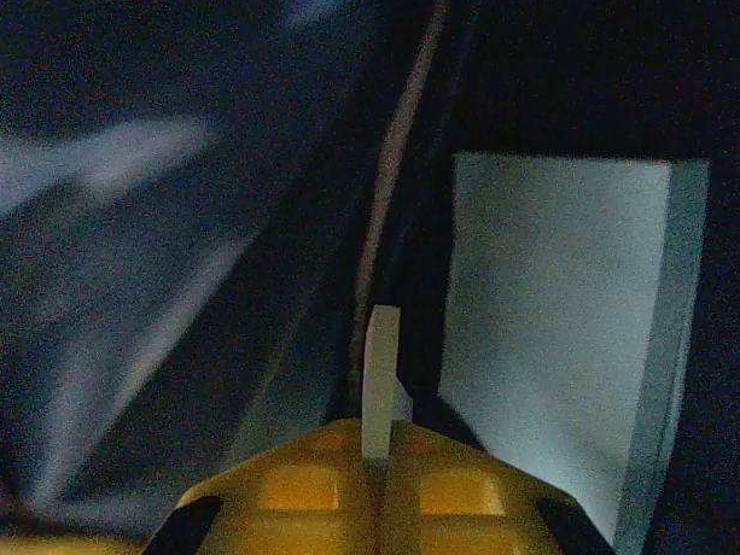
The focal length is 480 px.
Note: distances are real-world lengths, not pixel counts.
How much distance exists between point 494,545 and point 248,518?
31mm

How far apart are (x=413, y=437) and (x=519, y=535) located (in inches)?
1.11

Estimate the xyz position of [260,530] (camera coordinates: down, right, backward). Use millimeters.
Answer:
(31, -14, -59)

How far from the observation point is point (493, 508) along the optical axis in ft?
0.214

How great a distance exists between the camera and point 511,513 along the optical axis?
0.198ft

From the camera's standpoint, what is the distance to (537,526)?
0.057 meters

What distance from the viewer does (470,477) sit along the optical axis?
0.071m

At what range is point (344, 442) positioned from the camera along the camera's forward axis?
0.081 metres

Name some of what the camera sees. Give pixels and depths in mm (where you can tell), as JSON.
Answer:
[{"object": "student bag", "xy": [133, 239]}, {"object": "thin pale card", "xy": [378, 372], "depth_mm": 78}, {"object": "pale box", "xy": [555, 336]}]

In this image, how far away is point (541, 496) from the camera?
64mm

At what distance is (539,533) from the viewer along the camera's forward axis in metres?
0.056

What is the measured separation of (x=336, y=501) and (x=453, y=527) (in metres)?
0.017

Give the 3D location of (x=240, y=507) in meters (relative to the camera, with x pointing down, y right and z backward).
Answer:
(0.030, -0.017, -0.061)

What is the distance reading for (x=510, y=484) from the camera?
0.219 ft
